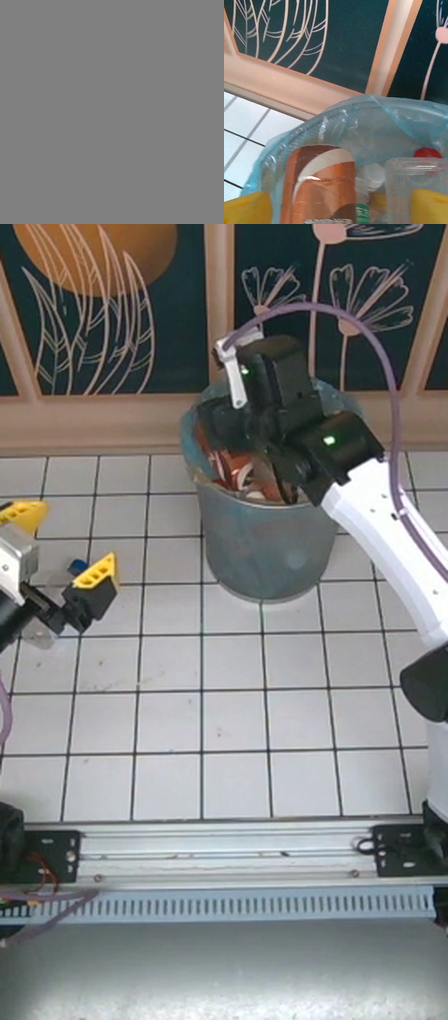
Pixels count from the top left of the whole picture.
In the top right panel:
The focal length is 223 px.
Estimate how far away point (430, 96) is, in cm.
40.3
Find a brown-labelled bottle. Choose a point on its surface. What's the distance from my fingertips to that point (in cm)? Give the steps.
Where the fingertips would meet: pixel (339, 202), depth ≈ 9.3 cm
Brown-labelled bottle: pixel (320, 196), depth ≈ 15.3 cm
Ahead = object depth - fingertip depth = 15.3 - 9.3 = 6.0 cm
Right of the fingertips ≈ -1.1 cm
Down from the fingertips ≈ 1.9 cm
Total distance = √(ahead² + right² + down²) = √(6.0² + (-1.1)² + 1.9²) = 6.4 cm
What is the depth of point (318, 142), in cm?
20.4
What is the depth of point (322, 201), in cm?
15.2
